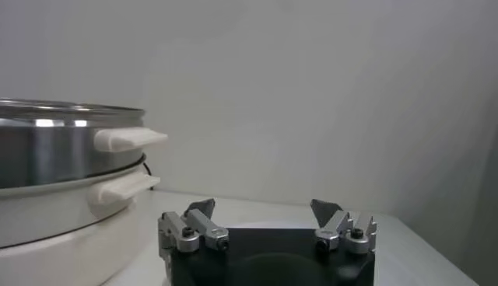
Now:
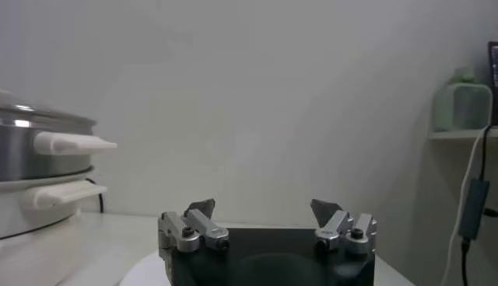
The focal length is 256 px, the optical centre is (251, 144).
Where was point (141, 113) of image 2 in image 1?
[184, 94]
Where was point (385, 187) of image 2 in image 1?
[444, 172]
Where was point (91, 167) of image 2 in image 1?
[144, 156]
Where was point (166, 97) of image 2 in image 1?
[208, 76]
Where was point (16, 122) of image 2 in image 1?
[76, 122]
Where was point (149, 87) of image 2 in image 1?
[191, 66]
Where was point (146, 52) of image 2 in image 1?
[187, 29]
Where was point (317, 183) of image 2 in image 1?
[367, 165]
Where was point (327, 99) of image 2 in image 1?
[382, 74]
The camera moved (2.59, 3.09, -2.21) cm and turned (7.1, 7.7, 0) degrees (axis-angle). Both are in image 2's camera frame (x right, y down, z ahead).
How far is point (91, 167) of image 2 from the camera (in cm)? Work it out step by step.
Match in image 1: (144, 156)
Lens distortion: small
With the camera's turn undone = (144, 156) rotated by (-7.1, -7.7, 0) degrees = (99, 190)
Shift in y = 190 - 167 = 23 px
Pixels from centre = 190 - 144 = 46 px
Depth = (focal length * move down - pixels from centre * move ahead) / shift = (256 * 3.09 - 46 * (-2.21)) / 23 = (791.04 - (-101.66)) / 23 = 892.7 / 23 = 38.8 cm
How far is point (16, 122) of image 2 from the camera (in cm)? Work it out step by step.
Match in image 1: (76, 122)
Lens distortion: small
With the camera's turn undone = (76, 122) rotated by (-7.1, -7.7, 0) degrees = (21, 153)
Shift in y = 153 - 122 = 31 px
Pixels from centre = 153 - 144 = 9 px
Depth = (focal length * move down - pixels from centre * move ahead) / shift = (256 * 3.09 - 9 * (-2.21)) / 31 = (791.04 - (-19.89)) / 31 = 810.93 / 31 = 26.2 cm
